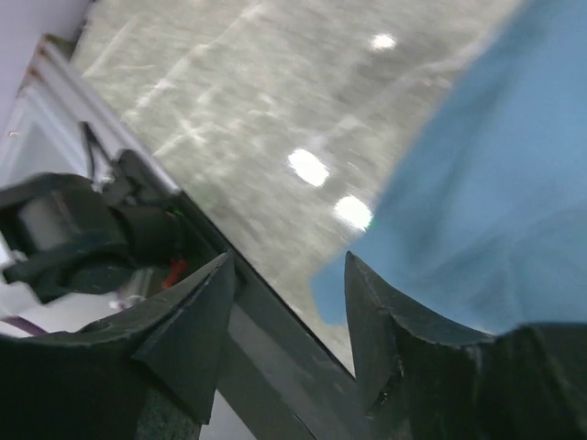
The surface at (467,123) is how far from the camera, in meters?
0.250
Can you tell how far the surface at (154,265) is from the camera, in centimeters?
33.2
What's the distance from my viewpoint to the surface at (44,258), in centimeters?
22.4
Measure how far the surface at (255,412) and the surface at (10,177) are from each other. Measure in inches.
17.8
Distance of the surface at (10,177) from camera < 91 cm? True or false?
True
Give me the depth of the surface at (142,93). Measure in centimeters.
37.7
